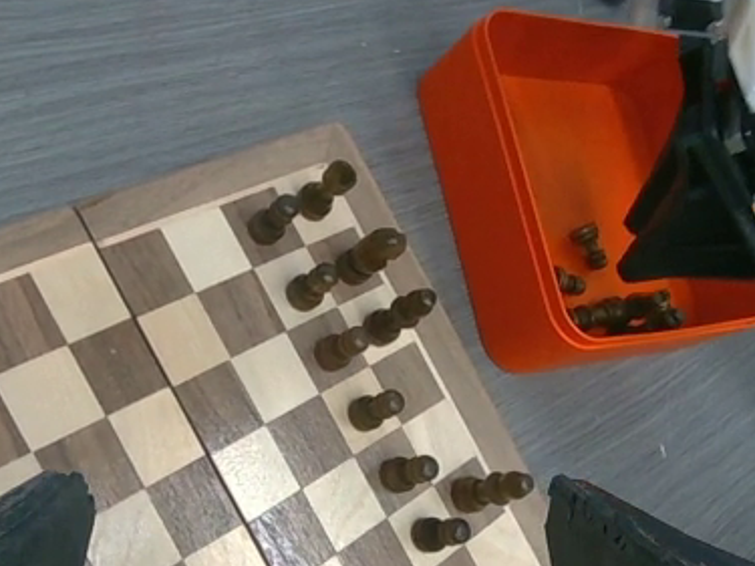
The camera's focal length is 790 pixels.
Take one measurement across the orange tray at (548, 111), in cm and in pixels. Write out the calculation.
Real size: about 19.0 cm
Edge pixels: (552, 17), (639, 352)
Apparent size = sqrt((639 - 552)^2 + (352 - 17)^2) = 346 px
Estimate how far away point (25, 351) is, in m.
0.287
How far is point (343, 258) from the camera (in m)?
0.357
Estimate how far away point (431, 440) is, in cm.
36.3
